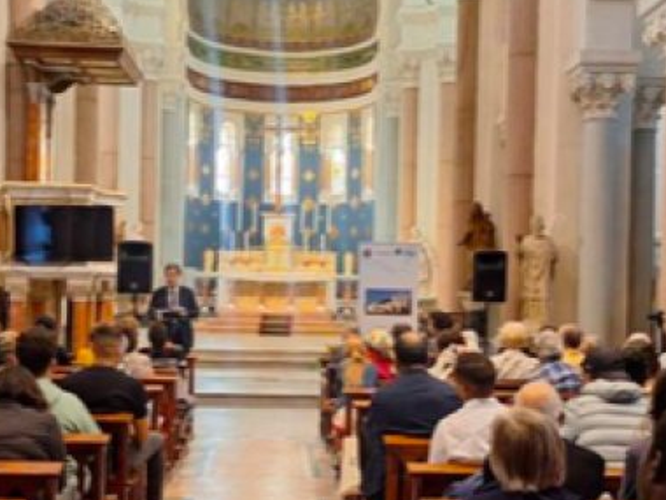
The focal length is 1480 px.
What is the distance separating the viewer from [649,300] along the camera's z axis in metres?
18.4

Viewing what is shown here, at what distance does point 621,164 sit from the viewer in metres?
16.9

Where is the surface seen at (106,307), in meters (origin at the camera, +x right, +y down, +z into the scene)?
(-2.52, 0.64, 16.39)

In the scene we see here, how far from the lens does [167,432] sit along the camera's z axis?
36.7ft

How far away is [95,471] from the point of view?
22.7ft

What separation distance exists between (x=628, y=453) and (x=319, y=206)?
3308cm

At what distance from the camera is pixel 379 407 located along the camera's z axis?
752 cm

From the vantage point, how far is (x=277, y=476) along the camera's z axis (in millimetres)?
11475

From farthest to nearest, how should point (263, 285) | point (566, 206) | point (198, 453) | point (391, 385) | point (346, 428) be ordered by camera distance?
1. point (263, 285)
2. point (566, 206)
3. point (198, 453)
4. point (346, 428)
5. point (391, 385)

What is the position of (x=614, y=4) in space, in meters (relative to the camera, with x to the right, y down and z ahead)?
(3.04, -2.65, 16.02)

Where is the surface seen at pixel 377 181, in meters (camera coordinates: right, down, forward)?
(1.08, -1.65, 35.80)

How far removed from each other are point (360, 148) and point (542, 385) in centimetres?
3238

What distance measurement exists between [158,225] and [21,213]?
1926cm

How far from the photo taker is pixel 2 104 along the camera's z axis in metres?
16.9

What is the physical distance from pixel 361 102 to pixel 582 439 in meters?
31.5

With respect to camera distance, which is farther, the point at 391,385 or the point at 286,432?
the point at 286,432

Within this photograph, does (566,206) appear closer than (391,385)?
No

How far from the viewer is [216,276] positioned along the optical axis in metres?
32.0

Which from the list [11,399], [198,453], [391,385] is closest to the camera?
[11,399]

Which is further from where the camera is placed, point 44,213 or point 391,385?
point 44,213

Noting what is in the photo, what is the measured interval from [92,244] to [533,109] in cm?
704

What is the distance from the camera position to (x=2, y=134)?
16.9m

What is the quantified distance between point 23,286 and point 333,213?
78.1ft
